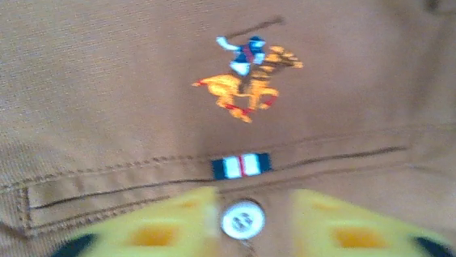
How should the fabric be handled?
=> Gently, without snagging the stitching
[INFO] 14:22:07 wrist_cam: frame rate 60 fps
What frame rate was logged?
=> 60 fps
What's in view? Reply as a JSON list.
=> ["brown fabric", "embroidered horse and rider", "striped tab", "pocket slit", "button", "yellow gripper fingers"]
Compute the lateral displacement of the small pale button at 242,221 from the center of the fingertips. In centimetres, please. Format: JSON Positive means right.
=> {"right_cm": -0.5}
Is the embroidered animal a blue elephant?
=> No, it's a golden-orange horse with a rider.
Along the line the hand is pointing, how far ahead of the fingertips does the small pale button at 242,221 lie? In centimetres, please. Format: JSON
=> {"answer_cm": 1.6}
